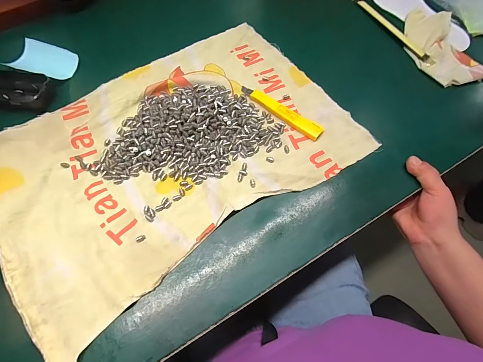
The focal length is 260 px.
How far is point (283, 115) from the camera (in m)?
0.357
